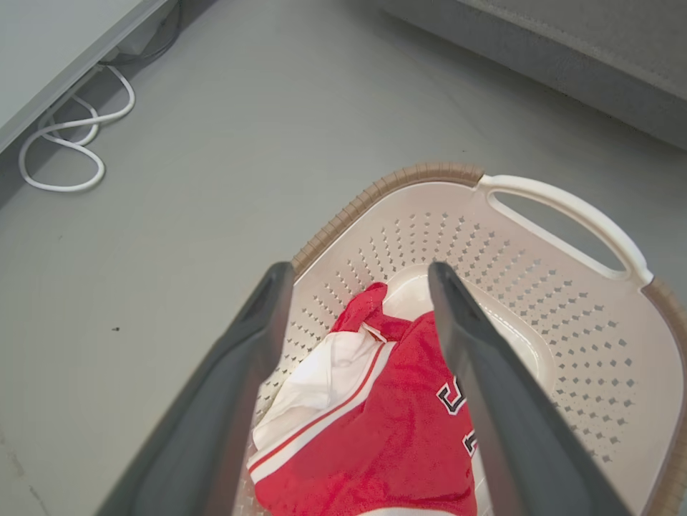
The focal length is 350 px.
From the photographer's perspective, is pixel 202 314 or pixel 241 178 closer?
pixel 202 314

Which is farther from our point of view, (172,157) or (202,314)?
(172,157)

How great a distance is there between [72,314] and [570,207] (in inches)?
20.12

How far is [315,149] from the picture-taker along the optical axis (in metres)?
0.445

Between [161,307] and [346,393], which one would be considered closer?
[346,393]

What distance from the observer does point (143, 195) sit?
0.465 m

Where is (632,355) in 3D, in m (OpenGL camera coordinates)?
(0.184, -0.062, -0.206)

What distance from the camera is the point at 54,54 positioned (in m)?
0.436

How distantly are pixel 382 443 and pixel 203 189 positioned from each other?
14.13 inches

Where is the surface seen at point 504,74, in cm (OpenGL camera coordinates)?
(21.2, 24.2, -43.4)

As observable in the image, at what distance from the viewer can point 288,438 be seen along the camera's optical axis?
264 mm

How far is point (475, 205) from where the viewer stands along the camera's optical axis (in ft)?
0.784

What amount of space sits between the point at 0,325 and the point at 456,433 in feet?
1.747

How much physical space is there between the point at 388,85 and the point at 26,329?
0.538 m

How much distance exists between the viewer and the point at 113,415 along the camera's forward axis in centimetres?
37.8

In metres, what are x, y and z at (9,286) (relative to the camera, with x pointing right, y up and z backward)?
(-0.417, -0.035, -0.454)

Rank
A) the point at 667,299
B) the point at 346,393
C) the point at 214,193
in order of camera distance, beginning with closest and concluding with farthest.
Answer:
the point at 667,299 < the point at 346,393 < the point at 214,193

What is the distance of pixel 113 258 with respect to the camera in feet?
1.446

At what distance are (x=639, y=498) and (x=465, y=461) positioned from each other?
119 millimetres

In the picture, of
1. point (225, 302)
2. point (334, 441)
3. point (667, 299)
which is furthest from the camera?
point (225, 302)

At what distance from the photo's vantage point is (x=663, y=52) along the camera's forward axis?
23.7 cm

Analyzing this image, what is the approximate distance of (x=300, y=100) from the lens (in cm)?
47.6

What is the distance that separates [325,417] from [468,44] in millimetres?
417
